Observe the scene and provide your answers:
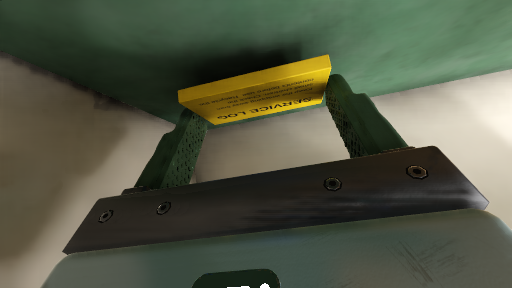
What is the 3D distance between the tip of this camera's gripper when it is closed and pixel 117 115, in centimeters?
11.4

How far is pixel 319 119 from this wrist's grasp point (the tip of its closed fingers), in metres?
0.13

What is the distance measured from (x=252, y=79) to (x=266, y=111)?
4.7 cm

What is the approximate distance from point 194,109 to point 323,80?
0.260 feet

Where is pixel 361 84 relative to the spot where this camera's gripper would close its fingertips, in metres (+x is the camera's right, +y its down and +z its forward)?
(0.094, -0.028, 0.052)

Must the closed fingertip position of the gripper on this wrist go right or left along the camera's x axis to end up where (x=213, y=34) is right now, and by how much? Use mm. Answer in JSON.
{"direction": "left", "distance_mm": 25}

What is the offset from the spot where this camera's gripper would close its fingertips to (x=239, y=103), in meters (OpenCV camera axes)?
(-0.014, 0.002, -0.011)

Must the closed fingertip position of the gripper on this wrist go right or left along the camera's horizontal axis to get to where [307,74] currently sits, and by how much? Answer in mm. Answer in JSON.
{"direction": "right", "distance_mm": 23}

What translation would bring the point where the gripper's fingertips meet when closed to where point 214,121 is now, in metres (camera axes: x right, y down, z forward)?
(-0.035, 0.010, 0.018)

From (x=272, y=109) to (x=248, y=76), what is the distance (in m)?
0.05

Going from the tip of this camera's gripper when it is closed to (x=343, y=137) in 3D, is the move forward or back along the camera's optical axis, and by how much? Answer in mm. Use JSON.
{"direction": "back", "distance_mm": 38}

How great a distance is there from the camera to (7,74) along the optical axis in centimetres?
10.8

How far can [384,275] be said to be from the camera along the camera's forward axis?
0.132ft

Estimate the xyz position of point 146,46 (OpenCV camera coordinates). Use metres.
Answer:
(-0.056, -0.050, 0.113)

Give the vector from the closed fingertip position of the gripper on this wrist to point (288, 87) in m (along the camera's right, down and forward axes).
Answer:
(0.015, -0.005, -0.024)

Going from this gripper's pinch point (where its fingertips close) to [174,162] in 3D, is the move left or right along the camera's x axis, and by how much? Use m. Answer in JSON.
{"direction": "left", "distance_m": 0.044}

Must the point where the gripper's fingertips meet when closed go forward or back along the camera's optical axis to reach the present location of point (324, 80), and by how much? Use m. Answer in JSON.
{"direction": "back", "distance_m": 0.026}

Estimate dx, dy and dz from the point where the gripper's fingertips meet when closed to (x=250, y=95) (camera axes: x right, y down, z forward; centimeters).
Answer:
(-0.7, -0.1, -2.1)

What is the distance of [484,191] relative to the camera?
212 mm

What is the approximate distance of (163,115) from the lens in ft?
0.69
